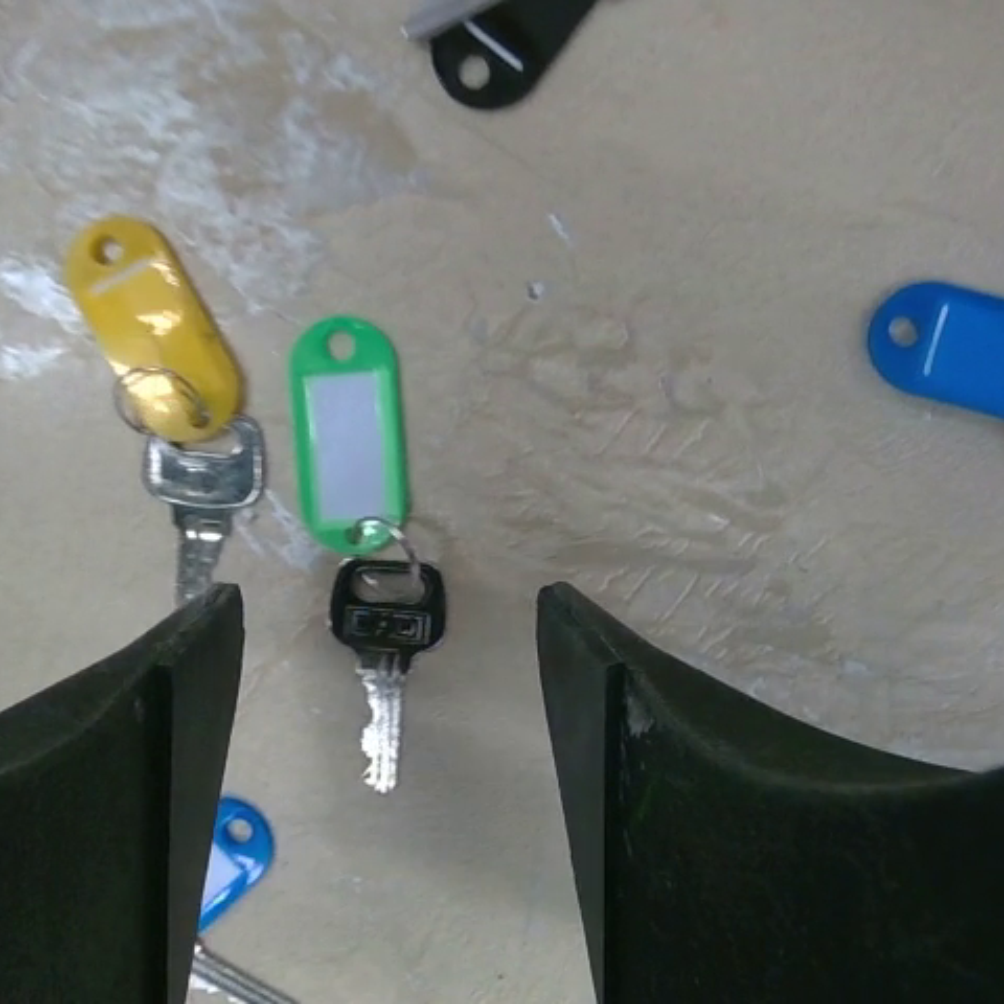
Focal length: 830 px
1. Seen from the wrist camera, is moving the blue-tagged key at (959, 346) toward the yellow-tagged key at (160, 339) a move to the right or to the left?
left
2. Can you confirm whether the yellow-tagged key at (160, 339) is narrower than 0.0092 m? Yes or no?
No
